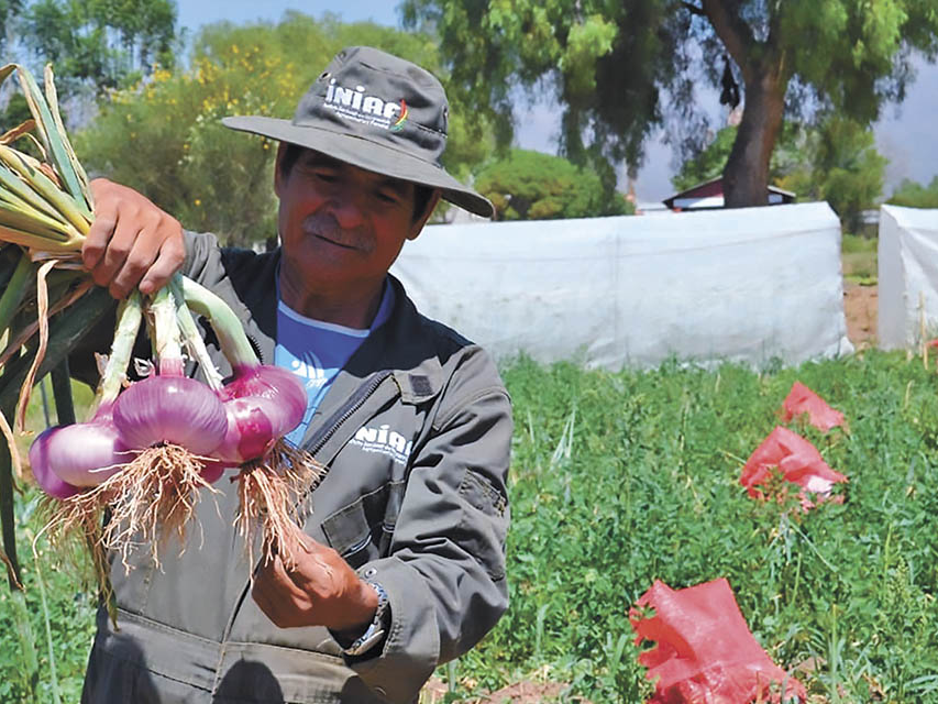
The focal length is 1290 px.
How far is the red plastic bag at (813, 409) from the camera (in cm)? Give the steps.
Opposite edges: (791, 387), (845, 425)
Actual size ≈ 33.8 cm
Apparent size = √((845 - 791)² + (425 - 387)²) = 66 px
Depth = focal length × actual size / apparent size = 1290 × 33.8 / 66 = 660.6 cm
